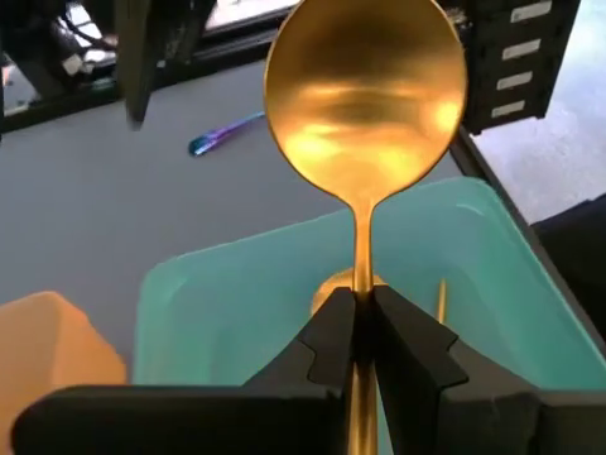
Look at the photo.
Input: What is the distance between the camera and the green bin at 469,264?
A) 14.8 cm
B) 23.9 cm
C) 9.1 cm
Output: B
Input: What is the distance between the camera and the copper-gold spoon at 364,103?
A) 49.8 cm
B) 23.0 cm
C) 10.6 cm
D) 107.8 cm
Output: C
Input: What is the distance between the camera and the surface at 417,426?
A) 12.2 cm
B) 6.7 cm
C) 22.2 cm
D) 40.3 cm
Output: B
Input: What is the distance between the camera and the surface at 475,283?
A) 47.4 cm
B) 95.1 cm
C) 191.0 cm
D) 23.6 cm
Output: D
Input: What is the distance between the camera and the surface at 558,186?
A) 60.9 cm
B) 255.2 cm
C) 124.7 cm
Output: C
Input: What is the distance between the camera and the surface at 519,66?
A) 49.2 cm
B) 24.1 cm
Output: A
